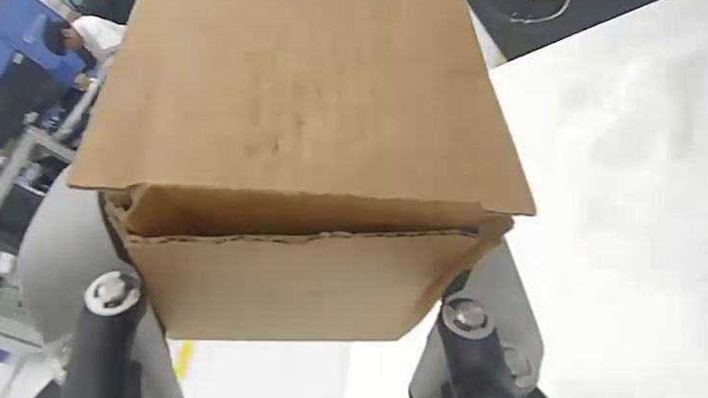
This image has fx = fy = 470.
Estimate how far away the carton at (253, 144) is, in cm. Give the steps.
Physical span ≈ 8.0 cm
Edge pixels: (83, 140), (516, 151)
Span in the image = √((516 − 83)² + (151 − 140)²) = 433 px
Distance = focal length × physical span / span in the image = 470 × 8.0 / 433 = 8.7 cm
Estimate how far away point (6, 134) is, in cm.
304.8
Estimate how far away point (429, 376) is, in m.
0.094
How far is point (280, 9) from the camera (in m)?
0.104
